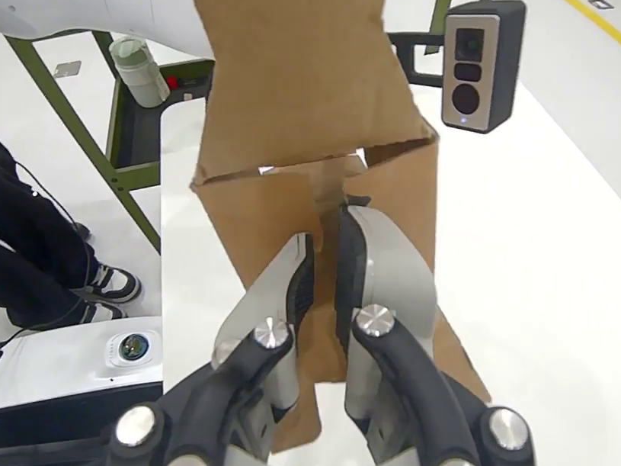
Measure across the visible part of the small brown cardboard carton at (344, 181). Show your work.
True size ≈ 7.9 cm
Edges: (209, 217), (436, 158)
Size in pixels = √((436 - 209)² + (217 - 158)²) = 235 px
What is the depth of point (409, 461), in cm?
6.0
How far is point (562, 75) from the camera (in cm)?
166.6
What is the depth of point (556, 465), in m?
0.315
